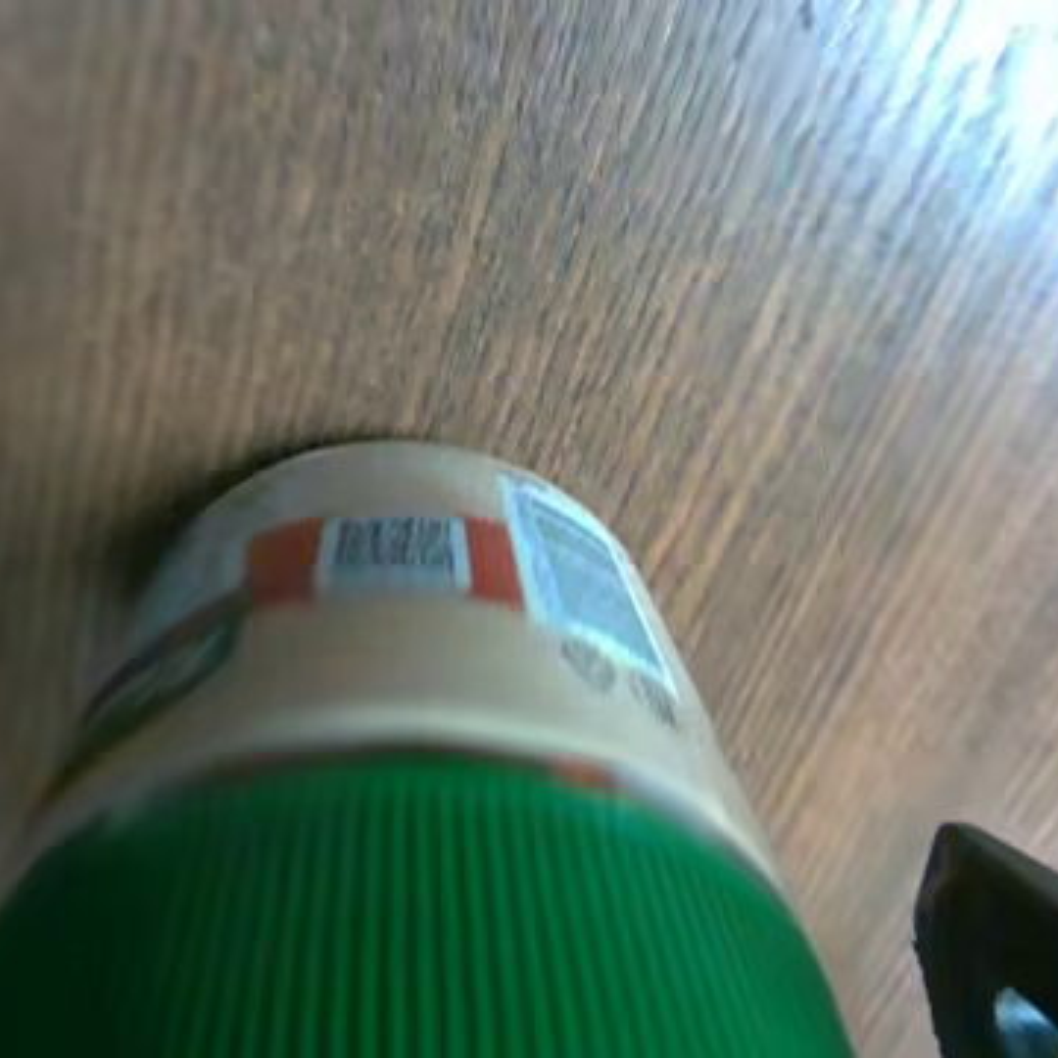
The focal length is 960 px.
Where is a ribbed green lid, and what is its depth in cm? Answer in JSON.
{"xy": [412, 906], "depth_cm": 5.0}
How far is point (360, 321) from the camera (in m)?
0.11
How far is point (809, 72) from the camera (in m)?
0.10
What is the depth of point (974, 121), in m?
0.10
